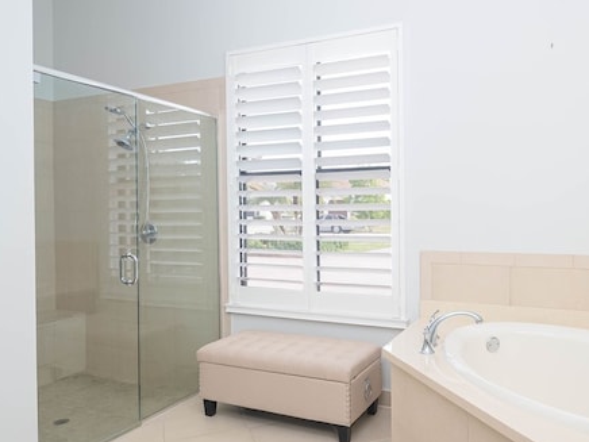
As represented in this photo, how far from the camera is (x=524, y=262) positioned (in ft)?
7.97

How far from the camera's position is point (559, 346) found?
2.13 m

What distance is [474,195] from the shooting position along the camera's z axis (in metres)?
2.54

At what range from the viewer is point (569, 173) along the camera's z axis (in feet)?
7.58

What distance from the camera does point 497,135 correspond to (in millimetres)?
2465

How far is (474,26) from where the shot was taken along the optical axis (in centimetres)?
249

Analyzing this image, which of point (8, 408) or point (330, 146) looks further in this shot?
point (330, 146)

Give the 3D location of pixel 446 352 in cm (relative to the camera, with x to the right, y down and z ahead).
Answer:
(60, 52, 197)

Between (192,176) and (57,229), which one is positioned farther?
(192,176)

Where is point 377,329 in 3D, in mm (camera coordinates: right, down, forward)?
(468, 601, 2820)

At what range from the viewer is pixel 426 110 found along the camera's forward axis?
2.63 meters

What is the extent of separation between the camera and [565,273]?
2.34 metres

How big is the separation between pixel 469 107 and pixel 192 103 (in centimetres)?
181

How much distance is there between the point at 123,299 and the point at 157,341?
1.13ft

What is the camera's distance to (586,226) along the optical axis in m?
2.29

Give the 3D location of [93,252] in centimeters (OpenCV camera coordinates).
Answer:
(-101, 15, 270)

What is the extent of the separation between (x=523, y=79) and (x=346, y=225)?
1206 mm

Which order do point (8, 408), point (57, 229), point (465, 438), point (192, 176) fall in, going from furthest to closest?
point (192, 176) → point (57, 229) → point (8, 408) → point (465, 438)

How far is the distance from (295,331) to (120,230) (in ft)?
3.76

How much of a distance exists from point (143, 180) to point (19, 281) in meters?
0.94

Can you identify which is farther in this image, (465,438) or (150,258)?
(150,258)

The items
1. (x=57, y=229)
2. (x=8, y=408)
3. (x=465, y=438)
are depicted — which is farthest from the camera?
(x=57, y=229)

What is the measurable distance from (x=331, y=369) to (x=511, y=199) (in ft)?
4.00
